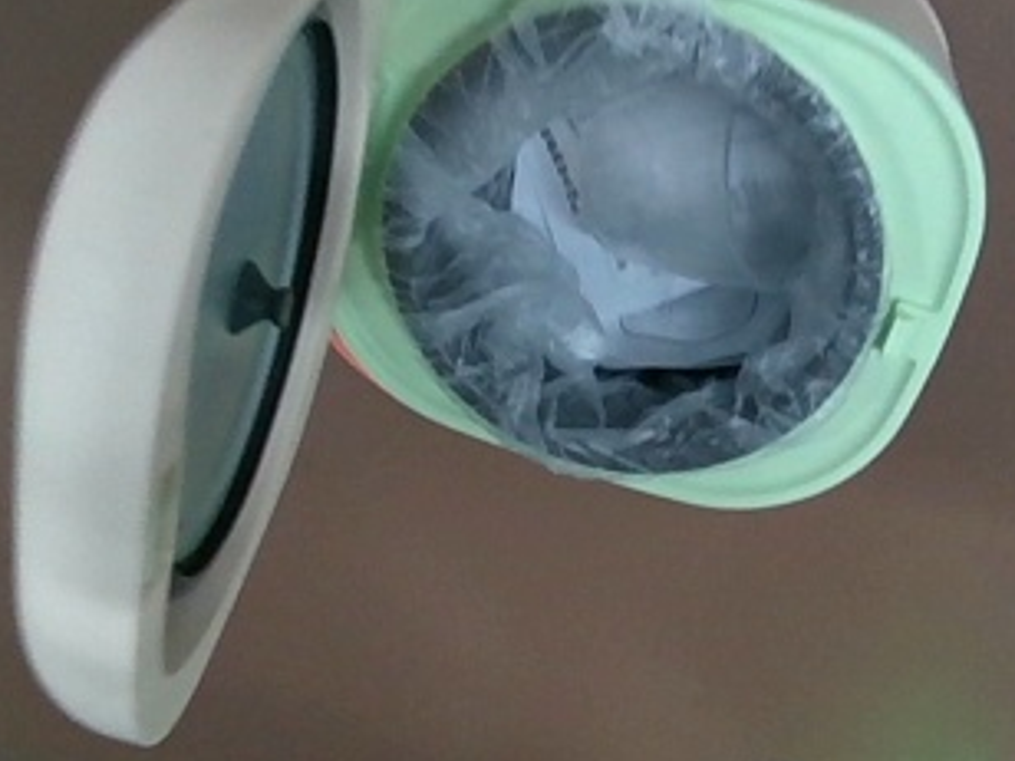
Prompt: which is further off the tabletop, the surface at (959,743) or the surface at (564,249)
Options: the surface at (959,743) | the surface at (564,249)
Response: the surface at (564,249)

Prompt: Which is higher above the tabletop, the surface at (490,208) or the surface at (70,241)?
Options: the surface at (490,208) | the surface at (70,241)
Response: the surface at (70,241)

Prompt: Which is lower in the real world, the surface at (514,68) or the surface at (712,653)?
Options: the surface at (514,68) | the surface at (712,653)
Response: the surface at (712,653)

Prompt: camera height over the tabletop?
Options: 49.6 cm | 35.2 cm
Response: 49.6 cm

